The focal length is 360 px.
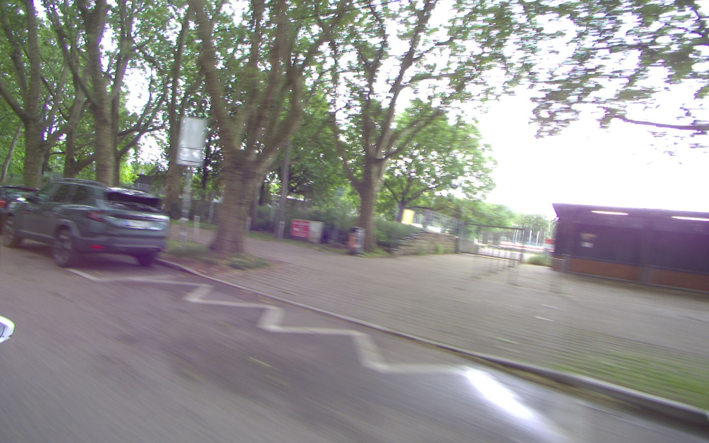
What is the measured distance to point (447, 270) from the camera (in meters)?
13.6

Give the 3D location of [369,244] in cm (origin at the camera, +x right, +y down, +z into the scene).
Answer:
(57, 55, 1554)

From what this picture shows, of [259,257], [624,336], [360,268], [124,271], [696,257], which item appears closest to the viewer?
[624,336]

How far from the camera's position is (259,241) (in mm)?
15920

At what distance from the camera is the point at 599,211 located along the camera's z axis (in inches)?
674

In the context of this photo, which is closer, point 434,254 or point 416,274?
point 416,274

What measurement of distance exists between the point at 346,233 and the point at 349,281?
8.56 meters

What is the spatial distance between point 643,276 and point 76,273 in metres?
20.2

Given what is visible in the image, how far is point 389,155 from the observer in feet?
50.7

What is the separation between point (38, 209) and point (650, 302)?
53.1ft

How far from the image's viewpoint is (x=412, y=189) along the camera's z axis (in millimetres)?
34526

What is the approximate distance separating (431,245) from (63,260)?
55.1ft

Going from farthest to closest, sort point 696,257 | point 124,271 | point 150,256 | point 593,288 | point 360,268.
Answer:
1. point 696,257
2. point 593,288
3. point 360,268
4. point 150,256
5. point 124,271

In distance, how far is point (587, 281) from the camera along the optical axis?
15.0 m

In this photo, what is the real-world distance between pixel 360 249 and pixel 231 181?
20.3ft

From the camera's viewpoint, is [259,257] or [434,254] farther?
[434,254]

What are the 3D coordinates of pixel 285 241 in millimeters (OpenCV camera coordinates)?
(-3350, 455, 17233)

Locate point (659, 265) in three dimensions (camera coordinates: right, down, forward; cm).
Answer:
(1410, 154, 1695)

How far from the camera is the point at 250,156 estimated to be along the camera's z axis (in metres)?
9.29

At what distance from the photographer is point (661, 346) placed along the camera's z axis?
618 centimetres

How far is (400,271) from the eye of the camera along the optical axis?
11589 mm

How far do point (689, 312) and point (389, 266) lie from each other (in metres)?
8.39

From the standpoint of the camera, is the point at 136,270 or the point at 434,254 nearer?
the point at 136,270
